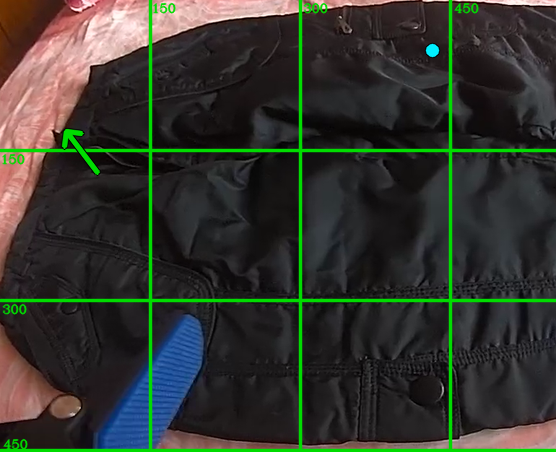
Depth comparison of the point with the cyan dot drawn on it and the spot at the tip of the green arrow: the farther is the spot at the tip of the green arrow.
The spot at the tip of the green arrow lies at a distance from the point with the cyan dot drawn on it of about 394 mm.
